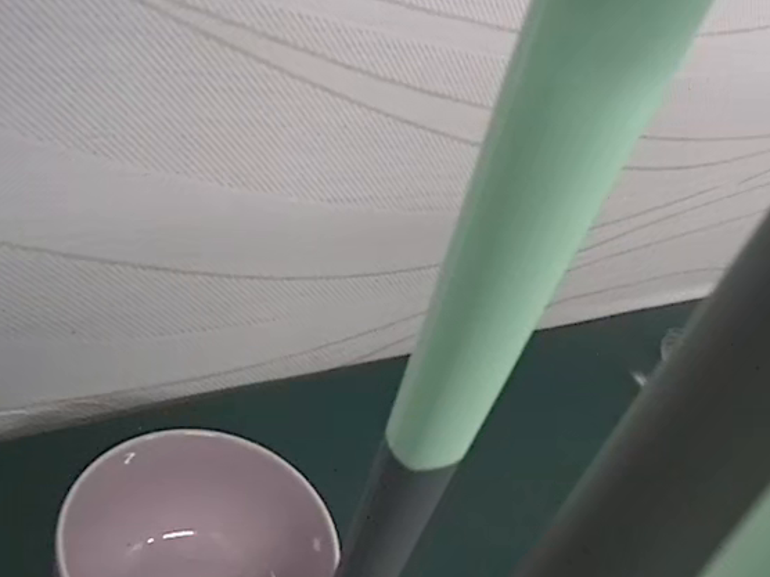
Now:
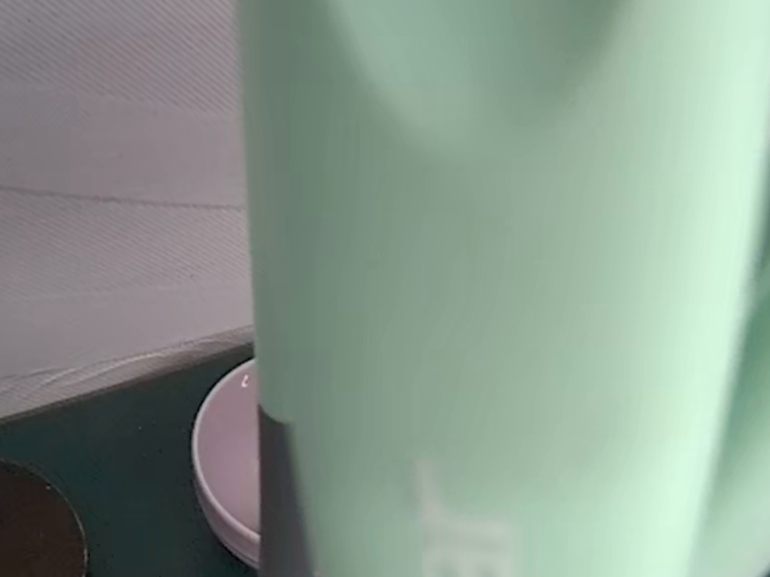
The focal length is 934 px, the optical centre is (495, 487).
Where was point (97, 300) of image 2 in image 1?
out of view
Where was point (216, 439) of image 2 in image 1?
[95, 519]
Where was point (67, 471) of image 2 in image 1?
out of view
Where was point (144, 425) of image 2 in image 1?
out of view
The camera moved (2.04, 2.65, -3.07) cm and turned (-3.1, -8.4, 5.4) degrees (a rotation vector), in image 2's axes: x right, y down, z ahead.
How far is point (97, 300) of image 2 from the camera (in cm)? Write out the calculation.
Match in image 1: out of view, so can't triangulate
Depth: about 46.6 cm
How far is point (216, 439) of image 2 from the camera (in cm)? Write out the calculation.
Match in image 1: (95, 519)
Lens distortion: small
Corrected for the turn = (95, 519) rotated by (3.1, 8.4, -5.4) degrees = (251, 497)
Disparity in y = 497 - 439 = 58 px
Pixels from centre = 497 - 487 = 10 px
Depth = (focal length * move down - pixels from centre * move ahead) / disparity = (934 * 2.65 - 10 * (-3.07)) / 58 = (2475.1 - (-30.7)) / 58 = 2505.8 / 58 = 43.2 cm
